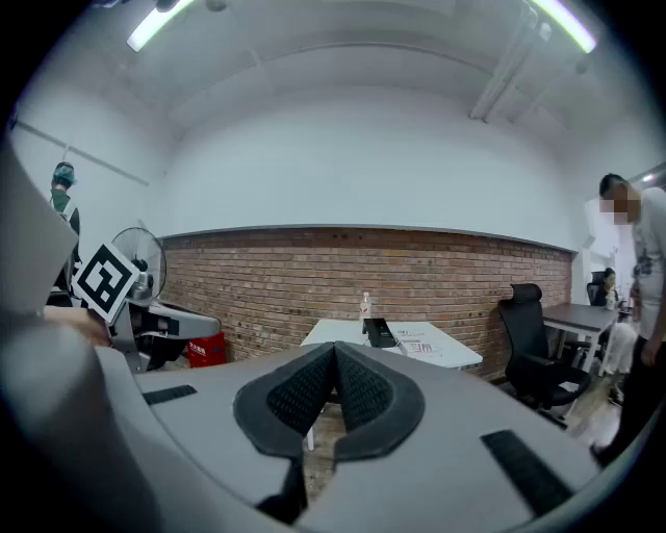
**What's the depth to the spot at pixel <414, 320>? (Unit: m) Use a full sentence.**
The spot at pixel <414, 320> appears at a camera distance of 1.061 m.

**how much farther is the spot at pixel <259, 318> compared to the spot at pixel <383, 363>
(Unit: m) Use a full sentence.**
The distance from the camera to the spot at pixel <259, 318> minus the distance to the spot at pixel <383, 363> comes out to 1.145 m.

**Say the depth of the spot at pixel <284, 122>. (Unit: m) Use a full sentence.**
In camera coordinates, the spot at pixel <284, 122> has a depth of 1.125 m.

